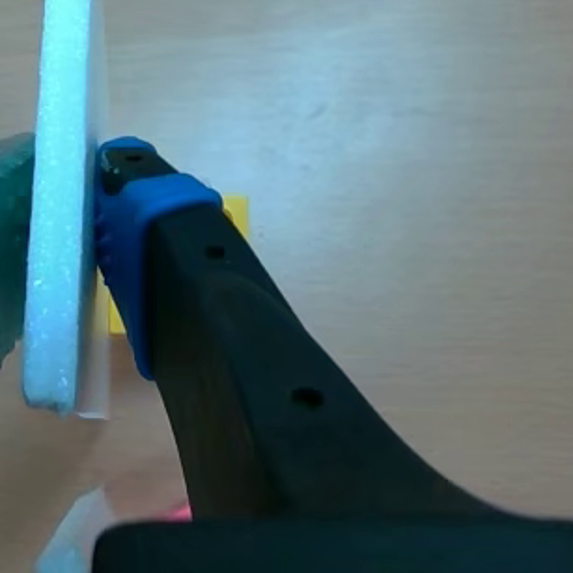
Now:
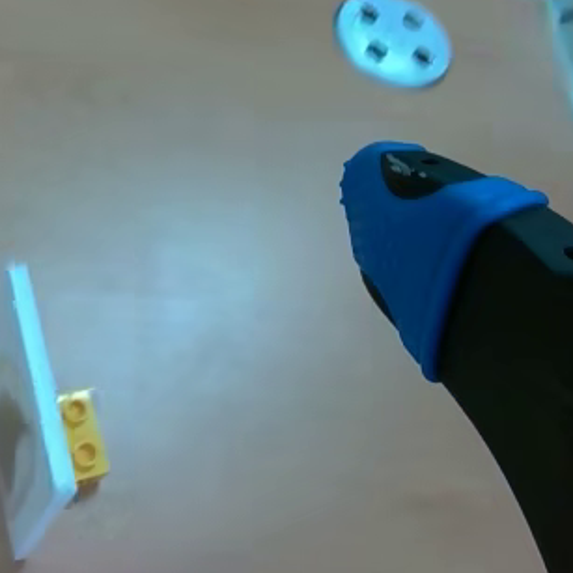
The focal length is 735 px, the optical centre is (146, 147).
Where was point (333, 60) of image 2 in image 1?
out of view
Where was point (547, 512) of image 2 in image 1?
on the gripper
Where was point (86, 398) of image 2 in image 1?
hidden
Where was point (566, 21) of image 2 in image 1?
out of view
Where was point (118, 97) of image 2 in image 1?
out of view
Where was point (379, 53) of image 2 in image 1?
out of view
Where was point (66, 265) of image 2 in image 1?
[129, 5]
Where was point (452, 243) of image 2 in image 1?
on the gripper
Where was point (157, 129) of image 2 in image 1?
out of view
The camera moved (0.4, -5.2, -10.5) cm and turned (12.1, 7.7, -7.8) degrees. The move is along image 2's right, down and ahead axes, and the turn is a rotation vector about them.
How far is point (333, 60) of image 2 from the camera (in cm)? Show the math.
Same point in image 1: out of view, so can't triangulate
Depth: about 44.0 cm
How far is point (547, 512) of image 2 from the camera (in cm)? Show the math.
Same point in image 1: it moves with the camera, so can't triangulate
Depth: about 8.2 cm
